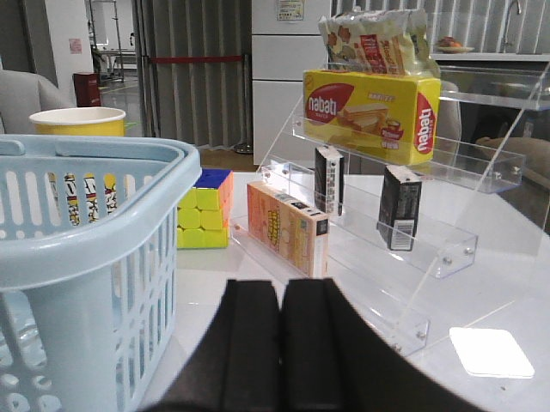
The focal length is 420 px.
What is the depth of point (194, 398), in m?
0.07
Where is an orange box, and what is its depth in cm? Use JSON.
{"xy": [381, 116], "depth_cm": 47.2}
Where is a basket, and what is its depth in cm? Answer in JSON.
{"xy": [88, 283], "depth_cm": 22.0}
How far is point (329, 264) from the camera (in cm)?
54.1
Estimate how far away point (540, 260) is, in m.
0.57
